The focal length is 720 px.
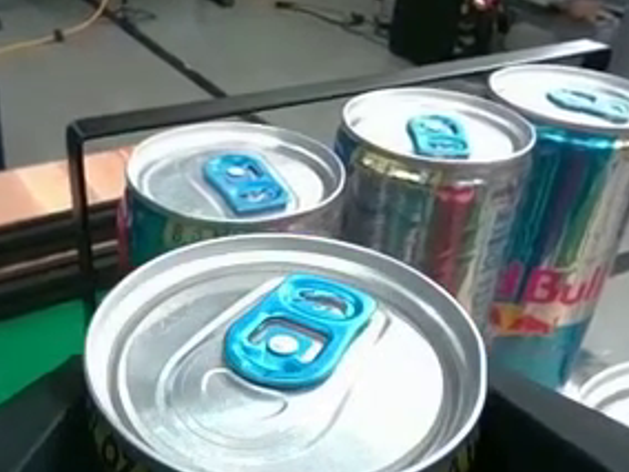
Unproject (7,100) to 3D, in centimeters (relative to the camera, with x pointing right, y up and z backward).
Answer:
(-115.8, 51.3, -262.0)

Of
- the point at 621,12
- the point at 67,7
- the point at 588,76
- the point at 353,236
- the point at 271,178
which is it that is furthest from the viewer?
the point at 67,7

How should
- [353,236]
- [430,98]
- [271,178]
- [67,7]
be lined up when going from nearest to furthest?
[271,178]
[353,236]
[430,98]
[67,7]

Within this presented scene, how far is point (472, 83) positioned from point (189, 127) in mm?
100

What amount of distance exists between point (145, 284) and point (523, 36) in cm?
344.0

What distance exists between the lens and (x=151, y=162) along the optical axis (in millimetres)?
166

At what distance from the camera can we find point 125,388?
0.085 metres

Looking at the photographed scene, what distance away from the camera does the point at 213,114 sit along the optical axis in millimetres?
195

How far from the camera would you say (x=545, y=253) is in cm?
22.4

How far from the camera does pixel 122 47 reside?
321.8 centimetres

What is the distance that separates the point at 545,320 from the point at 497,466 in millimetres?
152

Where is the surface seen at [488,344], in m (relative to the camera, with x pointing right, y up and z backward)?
(0.056, -0.036, -0.243)

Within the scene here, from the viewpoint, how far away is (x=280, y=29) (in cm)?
356.9

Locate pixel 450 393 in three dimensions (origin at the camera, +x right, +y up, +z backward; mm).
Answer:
(17, -19, -91)

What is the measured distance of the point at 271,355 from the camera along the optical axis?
9.1cm

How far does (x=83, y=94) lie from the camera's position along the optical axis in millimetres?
2740

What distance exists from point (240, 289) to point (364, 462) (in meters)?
0.034

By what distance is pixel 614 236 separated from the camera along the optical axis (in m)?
0.232

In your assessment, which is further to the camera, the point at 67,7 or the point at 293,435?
the point at 67,7

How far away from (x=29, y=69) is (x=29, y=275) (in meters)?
2.818

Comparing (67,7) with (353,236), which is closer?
(353,236)

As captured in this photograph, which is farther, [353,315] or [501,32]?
[501,32]

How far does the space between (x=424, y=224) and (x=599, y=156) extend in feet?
0.199
